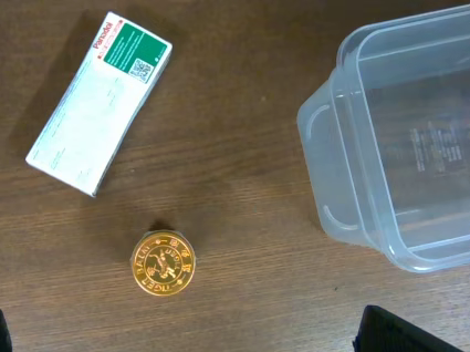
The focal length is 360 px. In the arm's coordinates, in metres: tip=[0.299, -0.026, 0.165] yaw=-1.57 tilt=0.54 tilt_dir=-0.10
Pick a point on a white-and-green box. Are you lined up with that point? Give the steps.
White-and-green box: at (100, 102)
Where the gripper would land: (173, 273)
Error right in the image ≈ -0.051 m
Error up in the image ≈ 0.112 m
Image right, in the arm's axes = (cos(yaw), sin(yaw)) = (cos(-1.57), sin(-1.57)) = (0.001, -1.000)
Image up, in the arm's axes = (-sin(yaw), cos(yaw)) = (1.000, 0.001)
Move = error right · image right + error up · image up = -0.051 · (0.001, -1.000) + 0.112 · (1.000, 0.001) = (0.112, 0.051) m
Goal = tip + move = (0.299, -0.026) + (0.112, 0.051) = (0.411, 0.025) m
Distance to move = √(0.112² + 0.051²) = 0.123 m
Lined up (within 0.02 m)? 0.123 ≥ 0.02, so no
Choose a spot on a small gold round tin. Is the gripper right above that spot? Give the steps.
Small gold round tin: at (163, 264)
Where the gripper would land: (173, 273)
Error right in the image ≈ -0.006 m
Error up in the image ≈ 0.005 m
Image right, in the arm's axes = (cos(yaw), sin(yaw)) = (cos(-1.57), sin(-1.57)) = (0.001, -1.000)
Image up, in the arm's axes = (-sin(yaw), cos(yaw)) = (1.000, 0.001)
Move = error right · image right + error up · image up = -0.006 · (0.001, -1.000) + 0.005 · (1.000, 0.001) = (0.005, 0.006) m
Goal = tip + move = (0.299, -0.026) + (0.005, 0.006) = (0.304, -0.020) m
Distance to move = √(0.005² + 0.006²) = 0.008 m
Lined up (within 0.02 m)? 0.008 < 0.02, so yes
